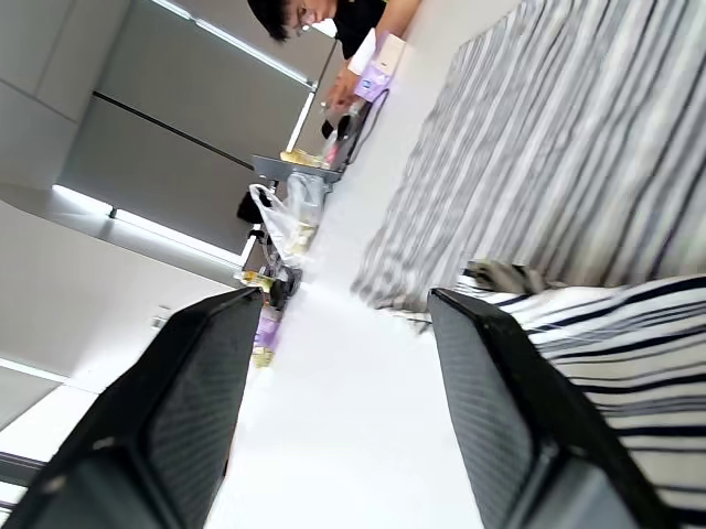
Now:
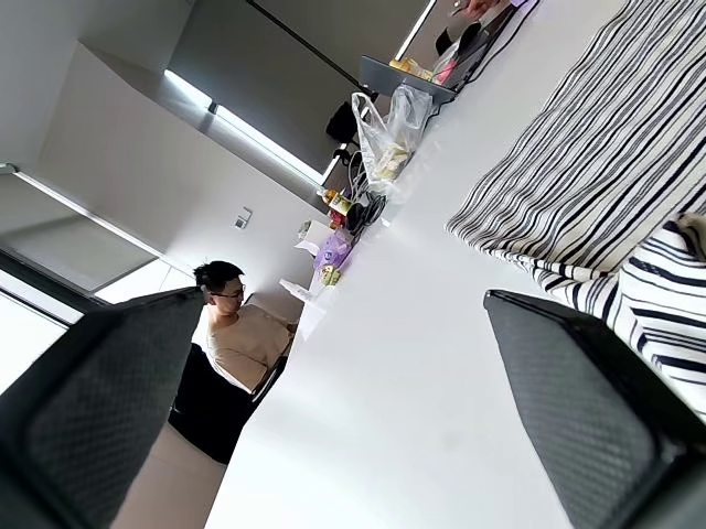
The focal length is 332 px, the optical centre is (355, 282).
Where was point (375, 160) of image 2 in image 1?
[285, 238]
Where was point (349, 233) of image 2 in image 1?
[274, 309]
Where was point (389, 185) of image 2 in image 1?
[303, 258]
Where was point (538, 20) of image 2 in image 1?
[389, 111]
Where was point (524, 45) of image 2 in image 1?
[381, 134]
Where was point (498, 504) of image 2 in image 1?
out of view
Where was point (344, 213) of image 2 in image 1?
[267, 291]
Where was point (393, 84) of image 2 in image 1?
[286, 173]
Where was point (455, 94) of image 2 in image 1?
[340, 174]
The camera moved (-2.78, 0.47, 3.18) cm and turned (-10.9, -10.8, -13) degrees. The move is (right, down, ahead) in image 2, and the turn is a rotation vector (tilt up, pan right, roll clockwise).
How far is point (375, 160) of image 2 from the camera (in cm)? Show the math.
In image 1: (285, 238)
Lens distortion: small
Corrected for the turn = (285, 238) rotated by (10.9, 10.8, 13) degrees = (366, 165)
Shift in x = 366 - 375 = -9 px, too small to triangulate
Estimated depth ≈ 92.3 cm
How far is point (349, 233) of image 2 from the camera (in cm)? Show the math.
In image 1: (274, 309)
Lens distortion: small
Corrected for the turn = (274, 309) rotated by (10.9, 10.8, 13) degrees = (341, 235)
Shift in x = 341 - 349 = -8 px, too small to triangulate
Estimated depth ≈ 96.7 cm
